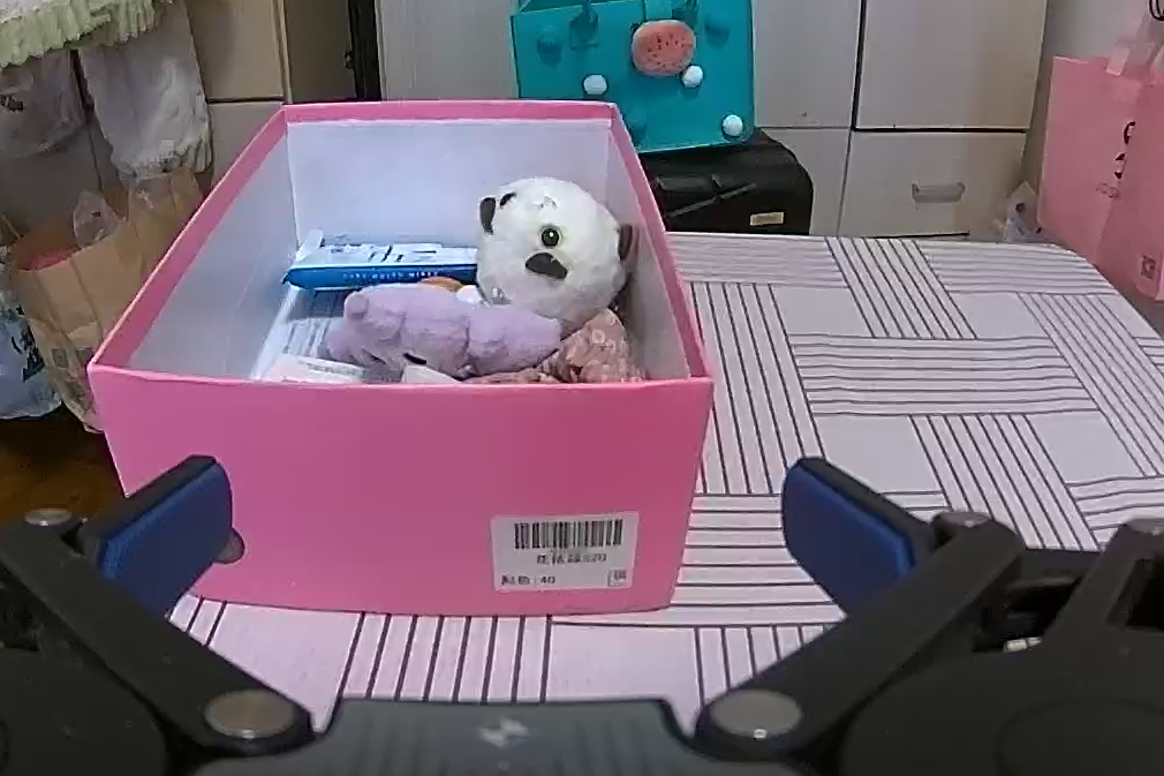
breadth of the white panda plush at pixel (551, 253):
75 mm
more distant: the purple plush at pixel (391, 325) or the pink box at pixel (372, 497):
the purple plush
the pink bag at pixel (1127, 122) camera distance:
890 mm
